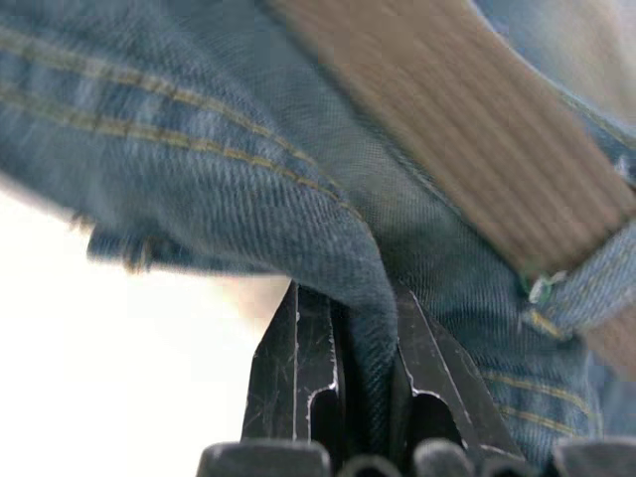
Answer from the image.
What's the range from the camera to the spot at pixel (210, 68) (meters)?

roughly 0.070m

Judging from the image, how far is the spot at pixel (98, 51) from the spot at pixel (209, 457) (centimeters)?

roughly 6.5cm

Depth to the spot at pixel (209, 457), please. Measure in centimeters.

roughly 4.9cm

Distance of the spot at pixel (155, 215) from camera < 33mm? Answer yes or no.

no

